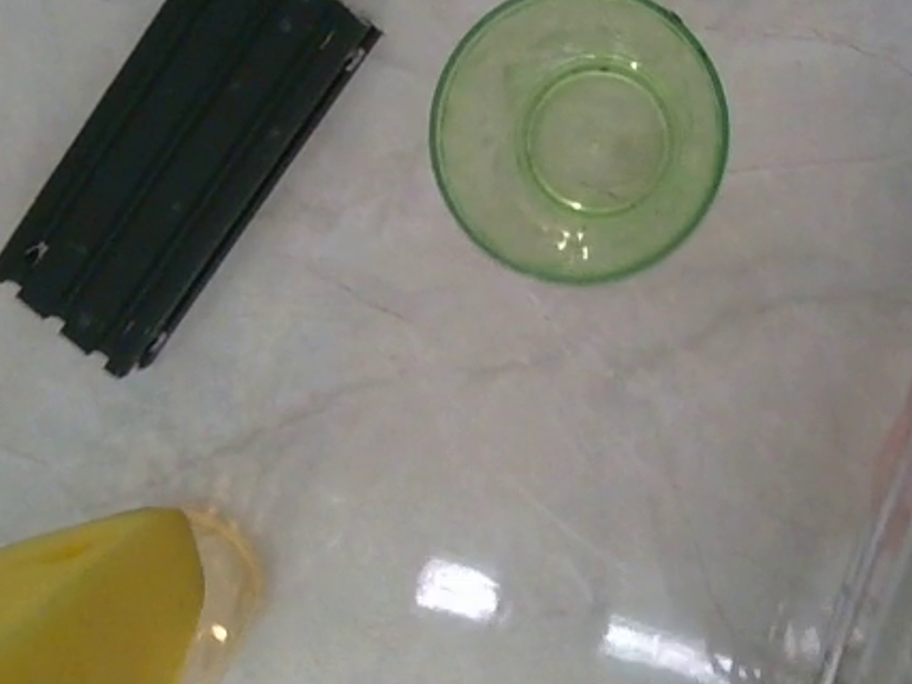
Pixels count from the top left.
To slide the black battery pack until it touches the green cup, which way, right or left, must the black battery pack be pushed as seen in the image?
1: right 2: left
1

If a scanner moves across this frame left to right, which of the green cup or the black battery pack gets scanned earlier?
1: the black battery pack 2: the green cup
1

